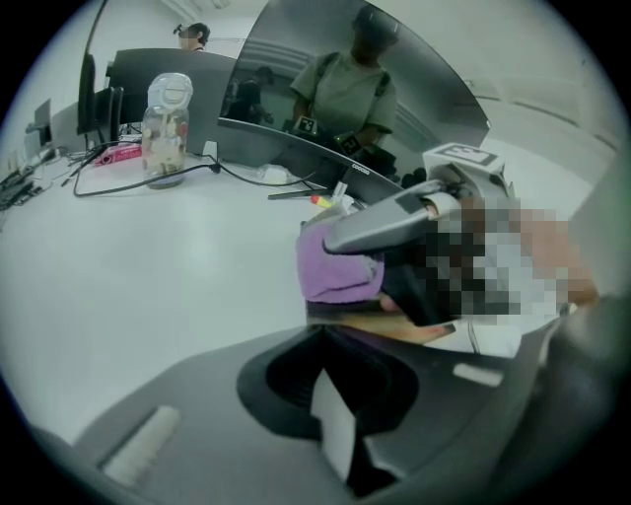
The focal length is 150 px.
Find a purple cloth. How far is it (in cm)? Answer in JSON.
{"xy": [329, 277], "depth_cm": 10.7}
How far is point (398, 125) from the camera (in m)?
2.098
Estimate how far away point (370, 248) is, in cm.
10.1
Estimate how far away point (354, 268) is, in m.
0.101
